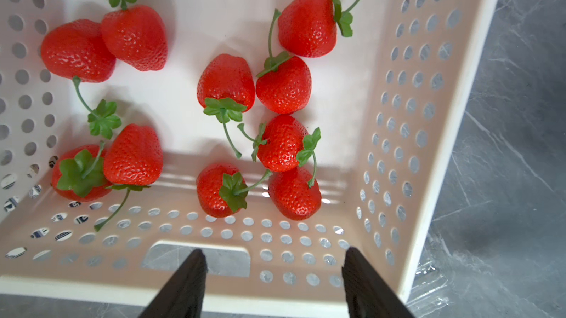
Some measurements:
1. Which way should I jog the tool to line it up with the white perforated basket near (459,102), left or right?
right
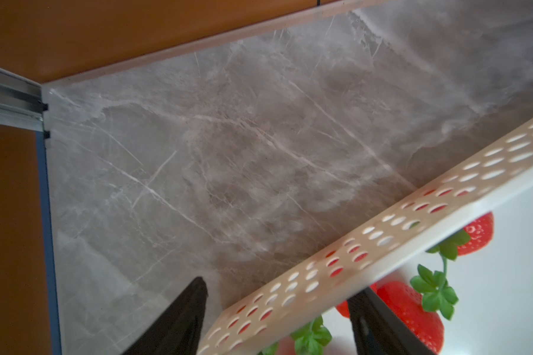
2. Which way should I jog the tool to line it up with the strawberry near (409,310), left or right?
right
